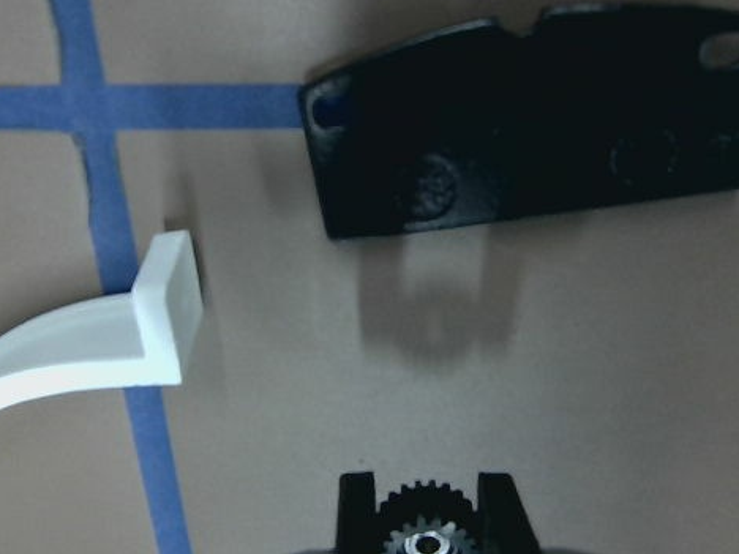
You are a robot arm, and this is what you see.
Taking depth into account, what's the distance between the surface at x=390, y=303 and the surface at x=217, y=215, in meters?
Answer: Around 0.045 meters, point to point.
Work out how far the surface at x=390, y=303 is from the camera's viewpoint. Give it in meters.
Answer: Its depth is about 0.174 meters.
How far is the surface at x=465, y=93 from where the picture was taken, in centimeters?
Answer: The surface at x=465, y=93 sits about 14.1 centimeters away.
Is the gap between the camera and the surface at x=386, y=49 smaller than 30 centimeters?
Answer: yes
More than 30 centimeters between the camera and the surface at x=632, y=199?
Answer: no
